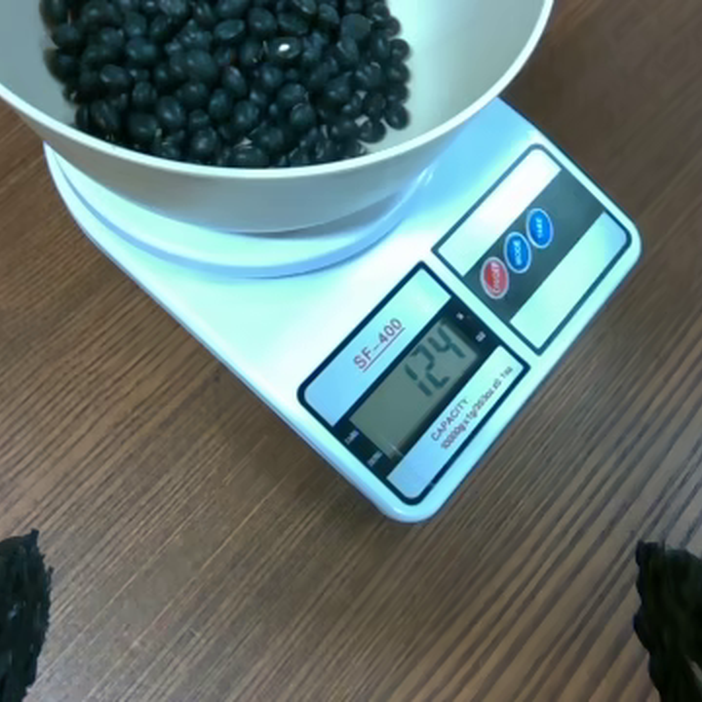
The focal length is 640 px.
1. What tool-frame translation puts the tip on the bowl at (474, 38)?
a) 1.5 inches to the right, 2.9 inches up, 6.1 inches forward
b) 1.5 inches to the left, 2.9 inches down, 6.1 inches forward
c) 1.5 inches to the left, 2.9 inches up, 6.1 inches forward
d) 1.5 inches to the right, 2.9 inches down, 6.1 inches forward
a
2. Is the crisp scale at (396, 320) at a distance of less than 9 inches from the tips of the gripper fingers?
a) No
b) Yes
b
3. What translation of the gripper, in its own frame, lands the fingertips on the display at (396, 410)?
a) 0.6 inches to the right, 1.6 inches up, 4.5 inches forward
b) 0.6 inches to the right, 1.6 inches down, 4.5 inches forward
b
